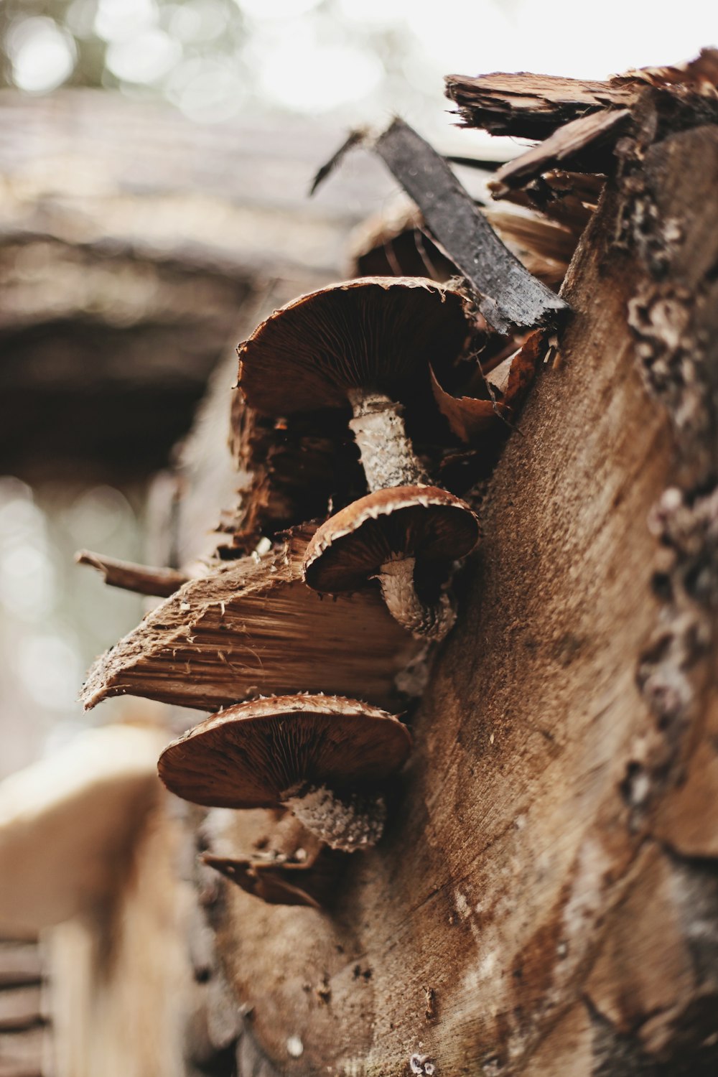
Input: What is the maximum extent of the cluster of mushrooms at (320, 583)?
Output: 0.158 m
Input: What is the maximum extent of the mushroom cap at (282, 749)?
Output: 0.060 m
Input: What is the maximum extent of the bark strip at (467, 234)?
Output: 0.062 m
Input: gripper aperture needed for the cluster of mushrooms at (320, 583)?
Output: 0.095 m
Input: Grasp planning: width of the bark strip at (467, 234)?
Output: 0.013 m
